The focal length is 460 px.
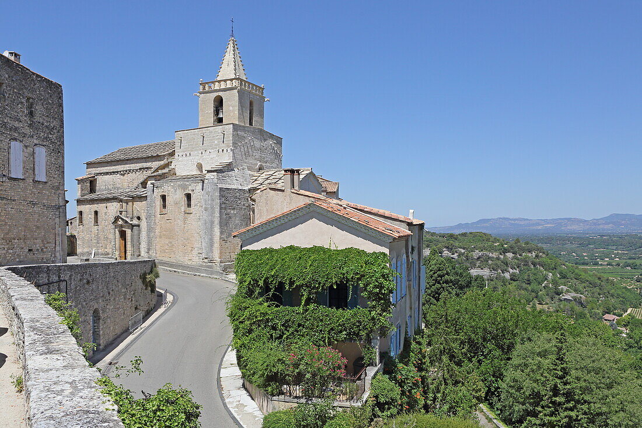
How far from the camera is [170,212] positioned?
38.5m

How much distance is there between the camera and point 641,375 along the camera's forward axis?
3139 cm

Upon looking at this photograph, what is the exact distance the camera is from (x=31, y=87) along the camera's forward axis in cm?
2127

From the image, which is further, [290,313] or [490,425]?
[490,425]

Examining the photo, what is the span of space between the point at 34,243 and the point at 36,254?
20.7 inches

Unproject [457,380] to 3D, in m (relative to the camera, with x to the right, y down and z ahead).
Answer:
(6.89, 8.38, 23.25)

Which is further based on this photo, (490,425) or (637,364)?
(637,364)

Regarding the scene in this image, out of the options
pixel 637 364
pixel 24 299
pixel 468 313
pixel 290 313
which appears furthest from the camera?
pixel 637 364

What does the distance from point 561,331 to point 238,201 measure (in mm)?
24429

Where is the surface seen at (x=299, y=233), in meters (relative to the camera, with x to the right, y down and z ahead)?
(-0.88, 0.80, 18.64)

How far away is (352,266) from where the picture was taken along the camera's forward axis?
1680 cm

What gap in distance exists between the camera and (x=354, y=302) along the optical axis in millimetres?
17422

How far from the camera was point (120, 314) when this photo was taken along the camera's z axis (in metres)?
21.6

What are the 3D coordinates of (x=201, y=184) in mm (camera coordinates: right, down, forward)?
(-9482, -2307, 36500)

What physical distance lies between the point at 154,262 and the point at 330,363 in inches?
587

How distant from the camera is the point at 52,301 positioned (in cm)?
1238

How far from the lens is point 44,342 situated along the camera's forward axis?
6.73m

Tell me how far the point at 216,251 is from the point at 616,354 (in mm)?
26687

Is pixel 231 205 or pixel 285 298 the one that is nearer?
pixel 285 298

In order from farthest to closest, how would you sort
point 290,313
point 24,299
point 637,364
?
point 637,364, point 290,313, point 24,299

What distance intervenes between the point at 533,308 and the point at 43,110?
30.1m

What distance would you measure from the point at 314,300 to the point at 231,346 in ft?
16.9

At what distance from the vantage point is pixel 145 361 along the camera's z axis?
18.3 meters
